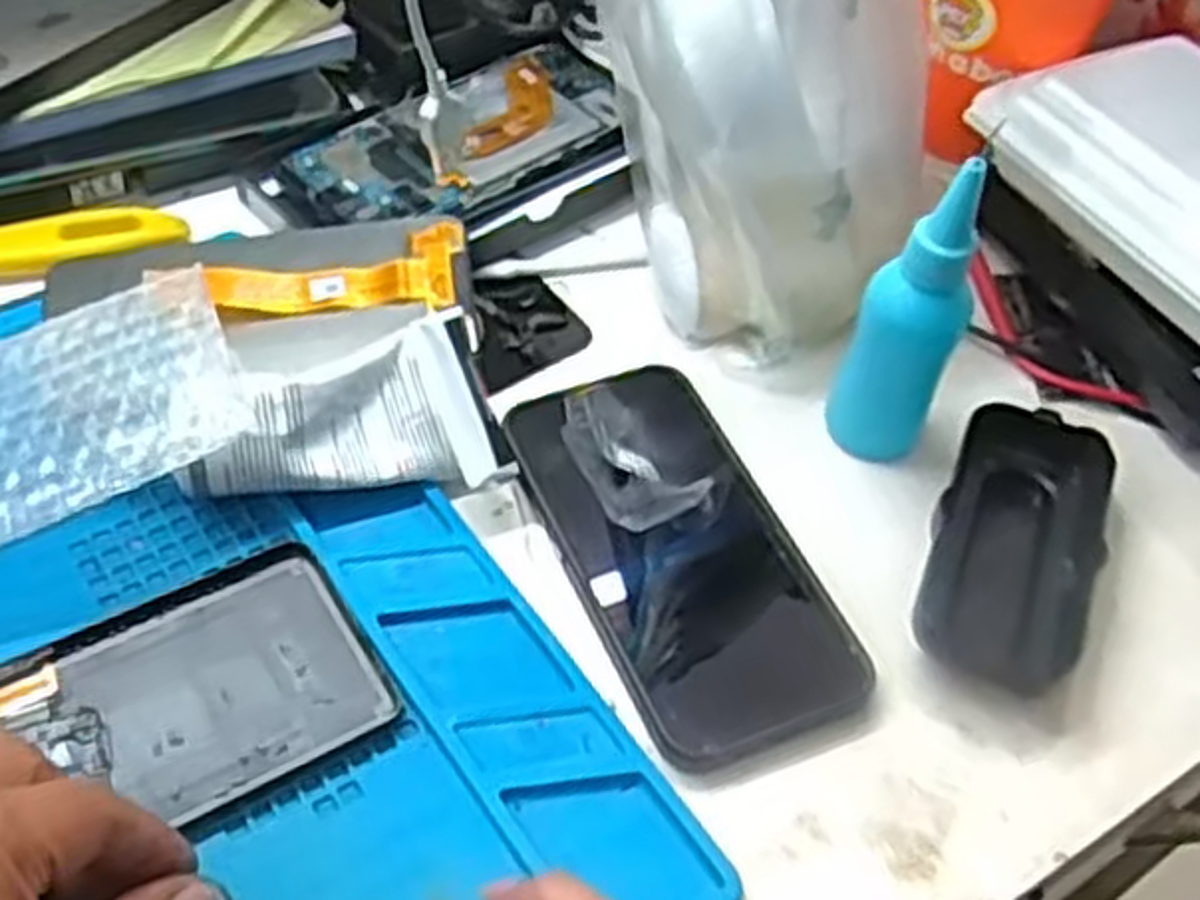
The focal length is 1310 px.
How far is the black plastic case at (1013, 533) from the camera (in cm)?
44.8
